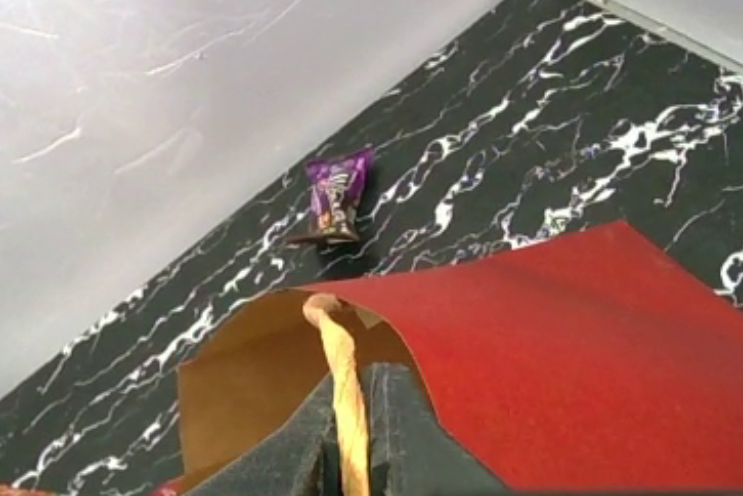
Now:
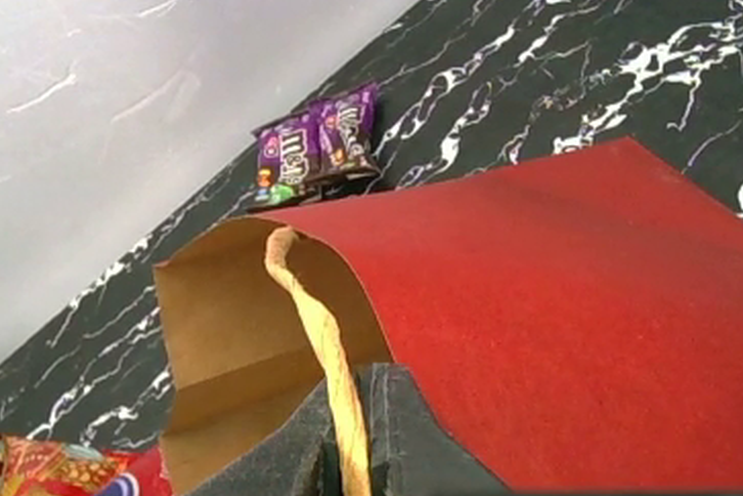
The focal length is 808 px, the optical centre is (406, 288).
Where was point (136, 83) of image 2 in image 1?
[139, 138]
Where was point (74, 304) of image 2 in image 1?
[67, 351]
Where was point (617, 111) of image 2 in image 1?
[606, 185]
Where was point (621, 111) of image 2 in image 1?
[610, 185]
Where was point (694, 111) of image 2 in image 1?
[680, 189]
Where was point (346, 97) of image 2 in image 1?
[342, 161]
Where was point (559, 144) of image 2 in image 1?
[550, 215]
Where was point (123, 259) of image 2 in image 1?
[118, 308]
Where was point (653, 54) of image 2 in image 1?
[642, 131]
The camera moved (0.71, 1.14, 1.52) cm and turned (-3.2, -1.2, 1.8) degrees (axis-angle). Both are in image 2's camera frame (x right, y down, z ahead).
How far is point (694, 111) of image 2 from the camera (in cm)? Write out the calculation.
Match in image 1: (680, 189)
Lens distortion: small
Without the rotation = (680, 189) rotated by (3.2, 1.2, -1.8) degrees = (697, 133)
Shift in y = 133 - 111 = 22 px
Pixels from centre = 133 - 288 = -155 px
Depth = (focal length * move down - pixels from centre * move ahead) / shift = (808 * 1.14 - (-155) * 1.52) / 22 = (921.12 - (-235.6)) / 22 = 1156.72 / 22 = 52.6 cm
